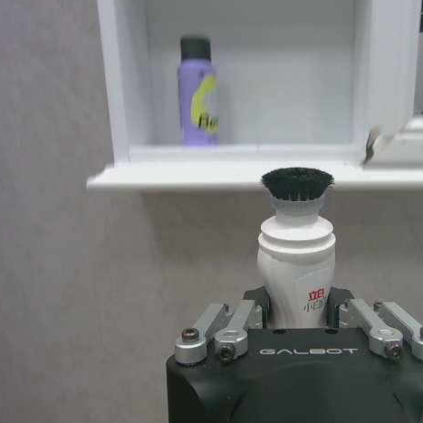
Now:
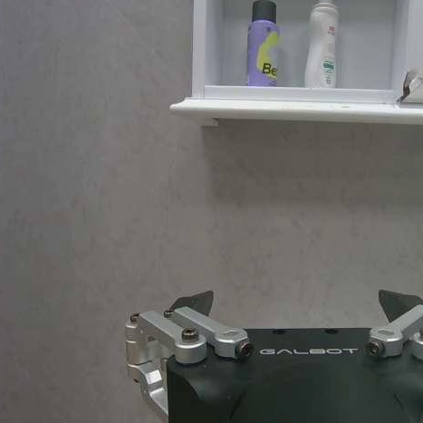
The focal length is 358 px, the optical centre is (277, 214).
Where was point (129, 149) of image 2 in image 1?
[55, 208]
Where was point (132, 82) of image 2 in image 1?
[47, 130]
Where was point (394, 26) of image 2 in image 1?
[354, 54]
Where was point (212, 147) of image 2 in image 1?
[152, 201]
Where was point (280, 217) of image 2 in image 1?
[237, 273]
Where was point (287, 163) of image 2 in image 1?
[240, 215]
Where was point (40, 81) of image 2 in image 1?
out of view
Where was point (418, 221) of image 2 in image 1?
[386, 269]
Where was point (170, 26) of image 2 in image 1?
[84, 60]
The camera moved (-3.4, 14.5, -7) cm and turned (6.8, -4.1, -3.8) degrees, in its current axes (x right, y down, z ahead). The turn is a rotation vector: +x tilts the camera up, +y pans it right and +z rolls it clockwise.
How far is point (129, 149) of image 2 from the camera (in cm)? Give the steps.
Same point in image 1: (55, 208)
Lens distortion: small
With the camera's turn undone = (55, 208) rotated by (-6.8, 4.1, 3.8) degrees = (88, 237)
Disparity in y = 237 - 149 = 88 px
Pixels from centre = 237 - 214 = 23 px
Depth = (focal length · move down - pixels from centre · move ahead) / disparity = (358 · 14.5 - 23 · (-7)) / 88 = (5191 - (-161)) / 88 = 5352 / 88 = 60.8 cm
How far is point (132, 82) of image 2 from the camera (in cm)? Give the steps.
Same point in image 1: (47, 130)
Lens distortion: small
With the camera's turn undone = (47, 130) rotated by (-6.8, 4.1, 3.8) degrees = (90, 163)
Disparity in y = 163 - 82 = 81 px
Pixels from centre = 163 - 214 = -51 px
Depth = (focal length · move down - pixels from centre · move ahead) / disparity = (358 · 14.5 - (-51) · (-7)) / 81 = (5191 - 357) / 81 = 4834 / 81 = 59.7 cm
